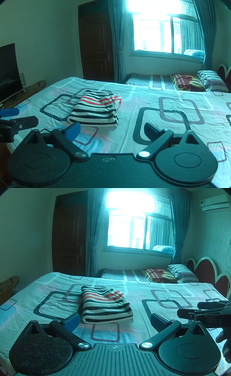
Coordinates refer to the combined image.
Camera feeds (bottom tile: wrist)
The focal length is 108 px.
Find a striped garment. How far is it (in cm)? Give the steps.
Position in the image: (105, 304)
Edge pixels: (82, 305), (129, 304)
Size in pixels = sqrt((129 - 82)^2 + (305 - 304)^2) = 47 px
Actual size ≈ 21.6 cm
Depth = focal length * actual size / size in pixels = 108 * 21.6 / 47 = 49.6 cm
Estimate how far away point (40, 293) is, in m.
0.546
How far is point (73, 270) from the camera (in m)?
2.155
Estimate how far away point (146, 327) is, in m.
0.441
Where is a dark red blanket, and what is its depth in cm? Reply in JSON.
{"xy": [157, 275], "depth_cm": 168.6}
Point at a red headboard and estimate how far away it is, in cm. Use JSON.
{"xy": [206, 270], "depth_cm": 151.1}
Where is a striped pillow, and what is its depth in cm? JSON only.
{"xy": [182, 272], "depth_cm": 168.3}
